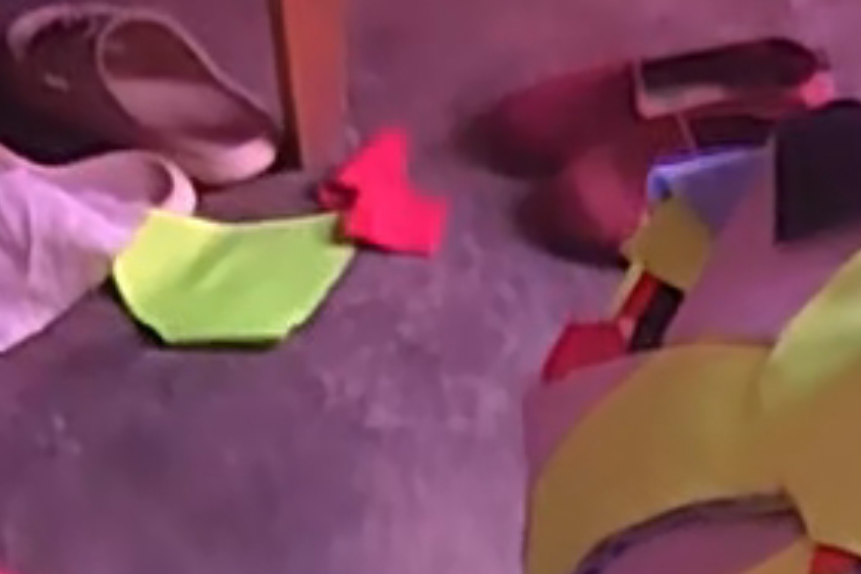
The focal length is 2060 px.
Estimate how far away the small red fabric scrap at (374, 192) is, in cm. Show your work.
Opposite edges: (364, 139), (430, 255)
Real span: about 8.0 cm
Apparent span = sqrt((430 - 364)^2 + (255 - 139)^2) = 133 px
Distance from the camera = focal length * real span / apparent span = 2060 * 8.0 / 133 = 123.9 cm
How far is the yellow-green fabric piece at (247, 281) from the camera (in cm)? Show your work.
Opposite edges: (110, 268), (349, 267)
Real span: about 13.7 cm
Apparent span = sqrt((349 - 110)^2 + (268 - 267)^2) = 239 px
Distance from the camera = focal length * real span / apparent span = 2060 * 13.7 / 239 = 118.1 cm
